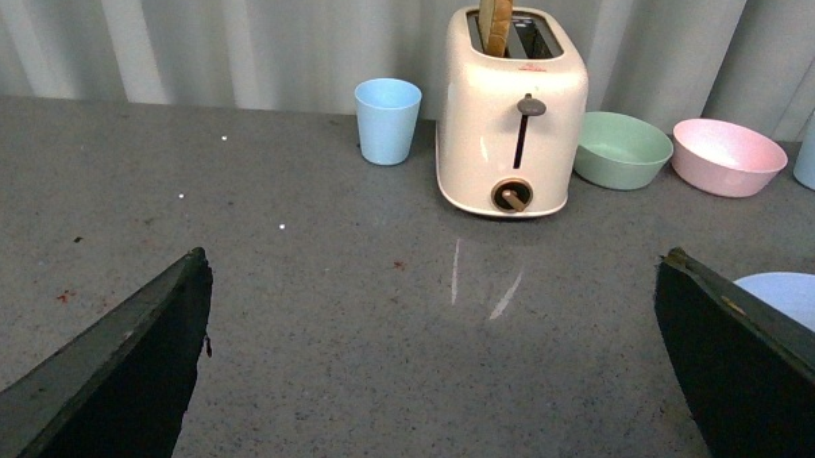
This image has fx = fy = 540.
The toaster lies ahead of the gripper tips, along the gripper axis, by 36.0 centimeters.
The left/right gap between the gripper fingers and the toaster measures 10.8 centimeters right.
